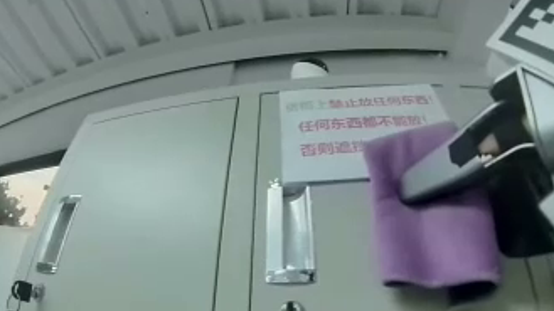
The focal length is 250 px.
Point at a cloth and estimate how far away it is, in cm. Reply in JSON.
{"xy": [433, 207], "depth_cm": 17.4}
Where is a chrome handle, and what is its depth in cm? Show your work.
Position in the image: (288, 232)
Endpoints: (266, 232), (312, 232)
Size in the image = 312 - 266 = 46 px
Actual size ≈ 4.1 cm
Distance from the camera = focal length × actual size / size in the image = 250 × 4.1 / 46 = 22.3 cm
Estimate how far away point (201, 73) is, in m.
1.188
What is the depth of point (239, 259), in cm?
22.2
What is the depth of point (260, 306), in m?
0.198
